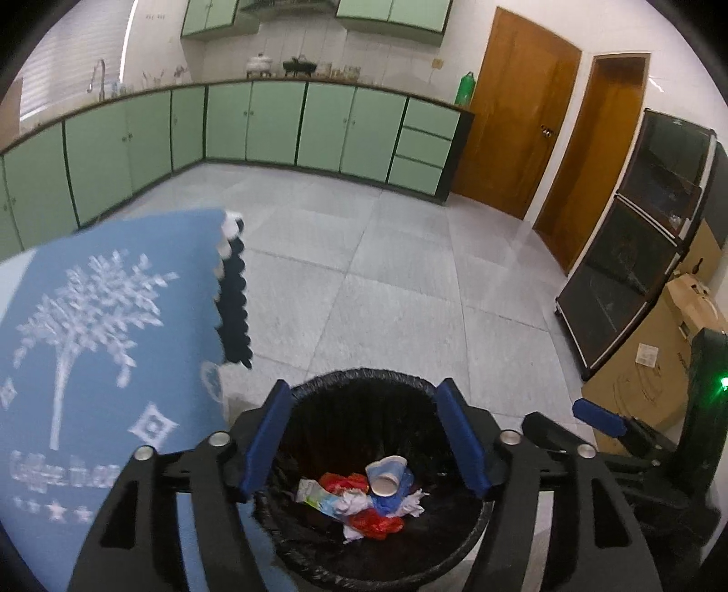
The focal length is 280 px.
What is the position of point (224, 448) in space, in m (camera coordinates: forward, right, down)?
(0.069, -0.042, 0.042)

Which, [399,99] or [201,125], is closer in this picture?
[399,99]

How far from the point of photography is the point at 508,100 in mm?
1658

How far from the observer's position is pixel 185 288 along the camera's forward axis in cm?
20.2

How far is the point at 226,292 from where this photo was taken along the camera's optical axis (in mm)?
429

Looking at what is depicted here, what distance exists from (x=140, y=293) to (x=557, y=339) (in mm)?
1424

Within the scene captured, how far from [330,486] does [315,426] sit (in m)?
0.167

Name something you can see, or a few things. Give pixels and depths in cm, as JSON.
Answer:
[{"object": "round black-lined trash bin", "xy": [364, 380], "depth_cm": 42.1}, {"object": "blue paper cup", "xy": [386, 475], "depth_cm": 43.3}]

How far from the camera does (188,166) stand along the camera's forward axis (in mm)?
1769

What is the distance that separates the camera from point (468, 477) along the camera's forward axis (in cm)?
7.1

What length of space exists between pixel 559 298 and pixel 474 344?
2.214 ft

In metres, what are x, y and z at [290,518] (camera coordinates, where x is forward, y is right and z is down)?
(0.299, -0.103, 0.289)

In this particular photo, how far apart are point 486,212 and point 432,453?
223.8 cm

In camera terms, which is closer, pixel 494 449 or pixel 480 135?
pixel 494 449

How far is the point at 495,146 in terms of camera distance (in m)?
1.978

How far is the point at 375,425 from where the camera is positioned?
472 mm

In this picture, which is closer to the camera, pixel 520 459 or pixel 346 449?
pixel 520 459

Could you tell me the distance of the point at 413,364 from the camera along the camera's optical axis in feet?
2.755
